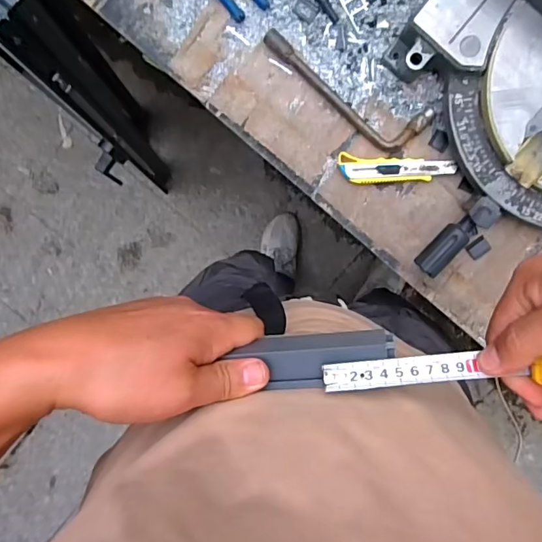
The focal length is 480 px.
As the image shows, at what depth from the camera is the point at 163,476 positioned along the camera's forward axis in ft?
0.858

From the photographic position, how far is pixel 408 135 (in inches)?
26.76

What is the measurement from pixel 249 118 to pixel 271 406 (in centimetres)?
50.6

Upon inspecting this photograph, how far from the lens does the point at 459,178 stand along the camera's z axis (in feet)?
2.254

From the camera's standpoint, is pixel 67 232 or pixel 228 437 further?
pixel 67 232

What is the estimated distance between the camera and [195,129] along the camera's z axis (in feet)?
4.629

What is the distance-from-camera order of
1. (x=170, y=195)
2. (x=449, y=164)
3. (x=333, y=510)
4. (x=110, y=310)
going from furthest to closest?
(x=170, y=195), (x=449, y=164), (x=110, y=310), (x=333, y=510)

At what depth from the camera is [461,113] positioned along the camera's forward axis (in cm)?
63.3

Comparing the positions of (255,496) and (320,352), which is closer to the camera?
(255,496)

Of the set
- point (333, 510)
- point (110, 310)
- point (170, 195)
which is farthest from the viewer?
point (170, 195)

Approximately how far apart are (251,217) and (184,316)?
1.135 metres

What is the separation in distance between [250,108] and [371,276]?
779 mm

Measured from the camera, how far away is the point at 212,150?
1418 millimetres

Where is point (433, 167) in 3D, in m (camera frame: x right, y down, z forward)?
(0.234, -0.147, 0.679)

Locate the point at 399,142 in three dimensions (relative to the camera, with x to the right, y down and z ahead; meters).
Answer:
(0.186, -0.183, 0.684)

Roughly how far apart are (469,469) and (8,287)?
1.581 metres

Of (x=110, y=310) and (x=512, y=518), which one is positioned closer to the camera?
(x=512, y=518)

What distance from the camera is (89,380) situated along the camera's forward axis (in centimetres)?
27.3

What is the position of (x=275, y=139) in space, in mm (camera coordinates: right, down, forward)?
(8, -191, 710)

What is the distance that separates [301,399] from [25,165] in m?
1.432

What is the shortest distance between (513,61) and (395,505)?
56.8cm

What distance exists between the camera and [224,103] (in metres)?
0.713

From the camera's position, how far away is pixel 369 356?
311 mm
